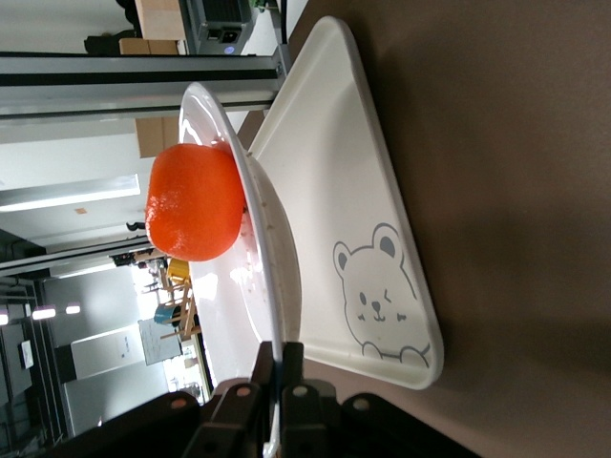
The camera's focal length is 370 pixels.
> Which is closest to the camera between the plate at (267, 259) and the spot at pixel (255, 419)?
Should be the spot at pixel (255, 419).
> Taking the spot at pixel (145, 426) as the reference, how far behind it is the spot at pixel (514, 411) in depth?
Around 8.6 centimetres deeper.
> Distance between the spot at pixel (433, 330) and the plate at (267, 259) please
I get 12.7 centimetres.
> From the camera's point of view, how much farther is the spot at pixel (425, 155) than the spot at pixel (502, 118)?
My estimate is 4.8 centimetres.
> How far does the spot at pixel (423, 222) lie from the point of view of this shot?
About 22.2 centimetres.
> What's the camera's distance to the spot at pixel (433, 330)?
21.9 centimetres from the camera.
